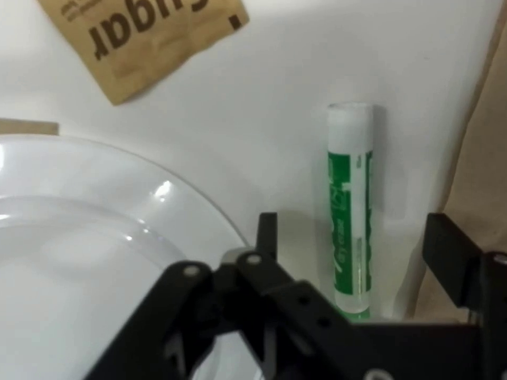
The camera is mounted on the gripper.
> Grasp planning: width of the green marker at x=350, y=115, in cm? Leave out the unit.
1.7
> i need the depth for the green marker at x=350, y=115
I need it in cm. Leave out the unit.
15.2
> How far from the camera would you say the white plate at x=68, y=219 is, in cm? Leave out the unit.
16.1
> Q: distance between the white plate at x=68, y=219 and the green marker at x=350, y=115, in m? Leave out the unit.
0.123
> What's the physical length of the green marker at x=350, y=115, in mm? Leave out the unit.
97
